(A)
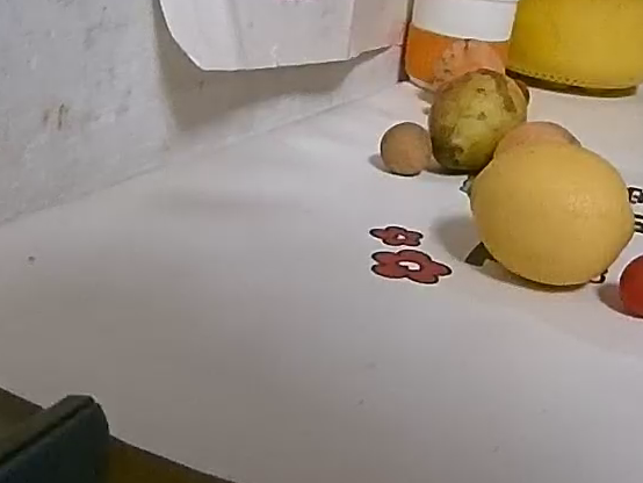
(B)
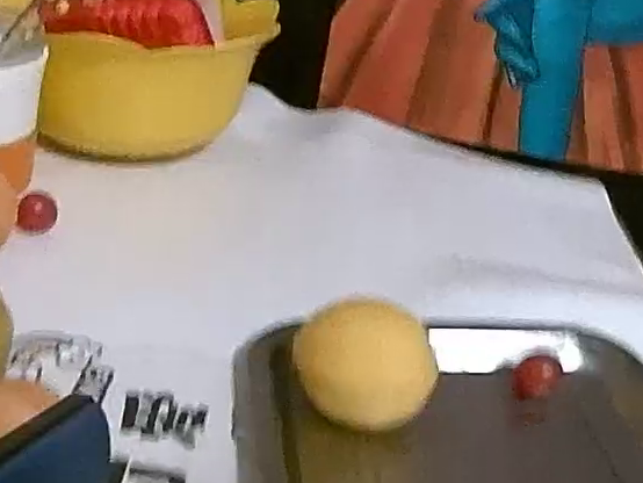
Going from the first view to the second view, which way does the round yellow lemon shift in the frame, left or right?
left
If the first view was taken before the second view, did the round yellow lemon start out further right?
yes
